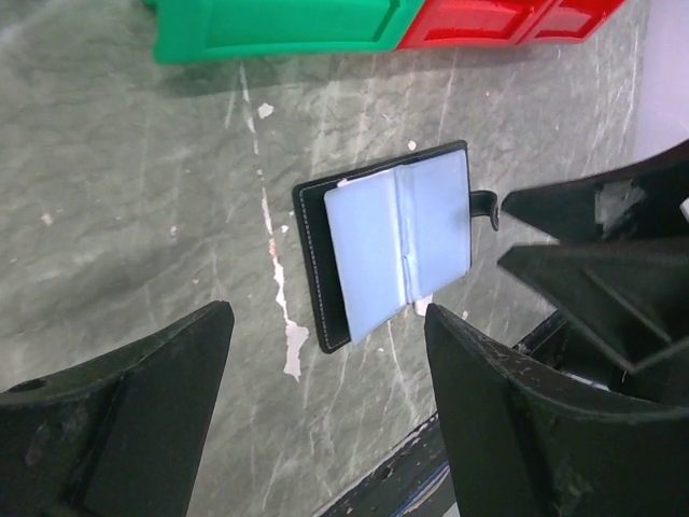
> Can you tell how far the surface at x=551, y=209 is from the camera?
24.7 cm
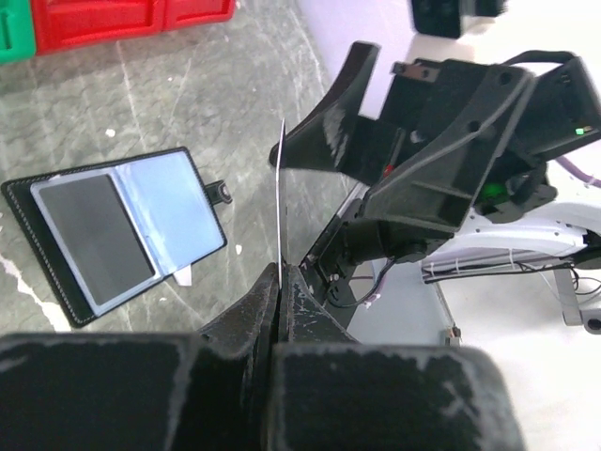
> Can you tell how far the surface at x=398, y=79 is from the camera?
27.8 cm
